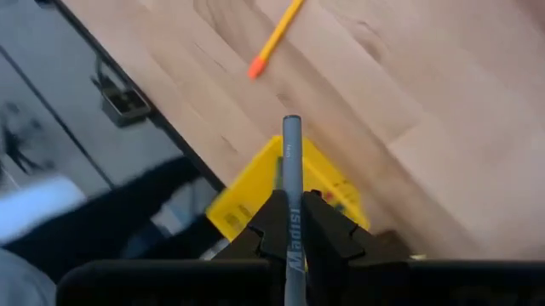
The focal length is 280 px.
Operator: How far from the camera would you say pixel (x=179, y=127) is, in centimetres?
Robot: 38.2 cm
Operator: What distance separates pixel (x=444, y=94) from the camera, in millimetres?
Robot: 221 mm
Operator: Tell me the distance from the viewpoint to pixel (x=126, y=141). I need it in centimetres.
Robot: 158.9 cm
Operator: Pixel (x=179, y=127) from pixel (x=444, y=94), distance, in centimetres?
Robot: 31.1 cm
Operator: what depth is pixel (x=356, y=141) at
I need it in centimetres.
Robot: 26.8 cm
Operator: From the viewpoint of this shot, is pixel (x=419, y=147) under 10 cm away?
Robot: no
